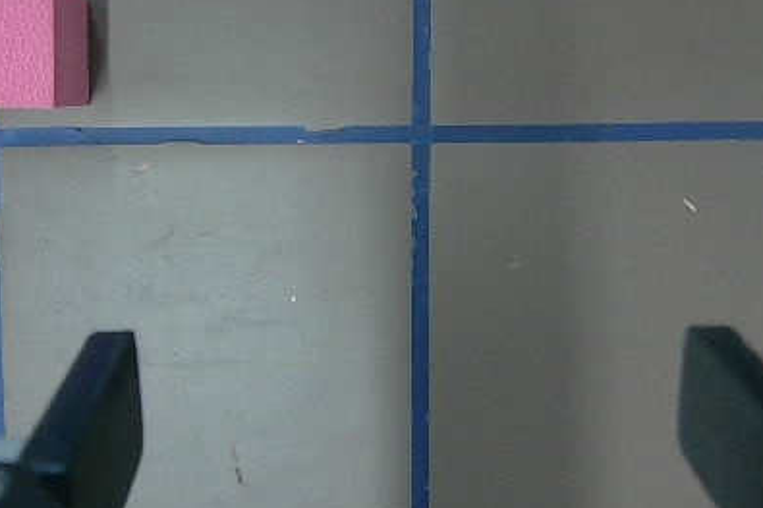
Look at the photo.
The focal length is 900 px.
Input: Which lateral direction in the image, right or left, should the pinkish-red block near (6,47) be shifted to align with the gripper?
Output: right
Input: Is advancing the gripper 50 cm enough to take its fingertips past the pinkish-red block near (6,47)? Return a boolean.
Output: true
